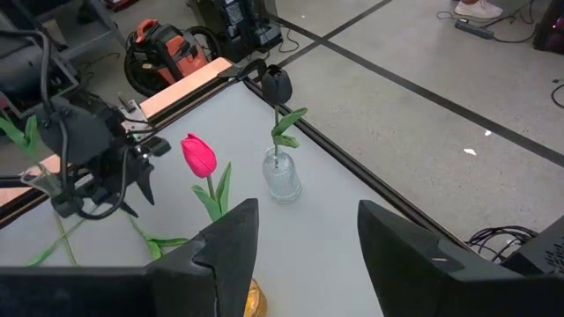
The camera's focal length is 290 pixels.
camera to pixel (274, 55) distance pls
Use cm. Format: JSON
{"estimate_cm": 241.6}

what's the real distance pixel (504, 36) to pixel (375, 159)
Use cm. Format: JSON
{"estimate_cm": 144.2}

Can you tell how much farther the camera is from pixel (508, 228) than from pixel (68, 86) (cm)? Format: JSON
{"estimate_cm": 74.2}

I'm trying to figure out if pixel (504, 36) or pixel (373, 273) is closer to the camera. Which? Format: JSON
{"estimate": "pixel (373, 273)"}

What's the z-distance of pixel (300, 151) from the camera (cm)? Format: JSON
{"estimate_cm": 63.6}

